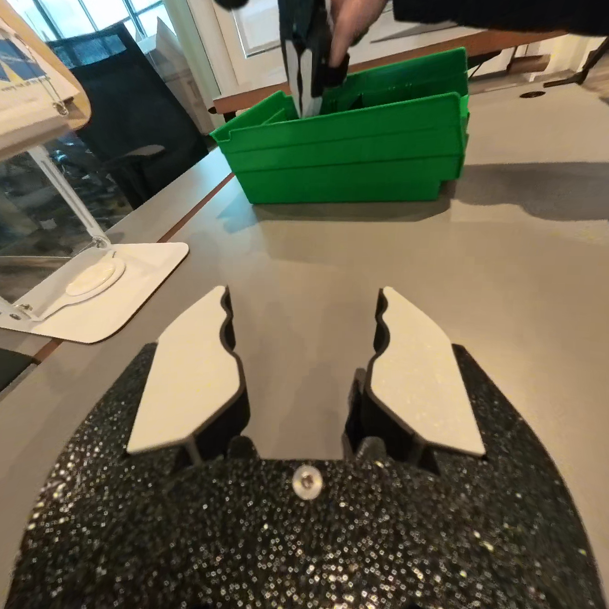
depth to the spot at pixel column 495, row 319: 181 millimetres
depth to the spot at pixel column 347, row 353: 189 millimetres
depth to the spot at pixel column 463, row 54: 324 millimetres
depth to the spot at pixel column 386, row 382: 75 millimetres
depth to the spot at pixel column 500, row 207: 263 millimetres
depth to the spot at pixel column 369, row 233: 283 millimetres
